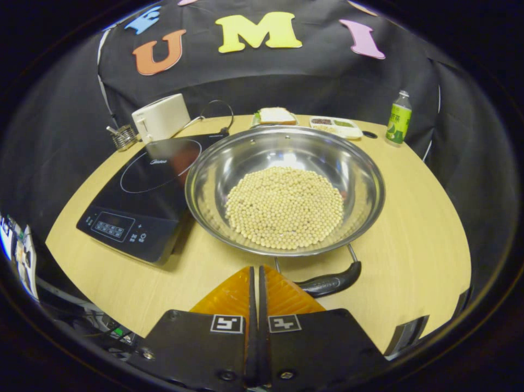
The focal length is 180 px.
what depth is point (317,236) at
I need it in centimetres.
22.3 centimetres
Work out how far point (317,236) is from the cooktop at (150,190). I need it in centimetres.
28.5 centimetres
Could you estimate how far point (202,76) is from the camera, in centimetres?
59.0 centimetres
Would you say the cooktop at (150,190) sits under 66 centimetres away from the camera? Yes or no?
Yes
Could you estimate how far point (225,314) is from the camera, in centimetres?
7.2 centimetres
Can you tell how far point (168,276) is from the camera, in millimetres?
199 millimetres
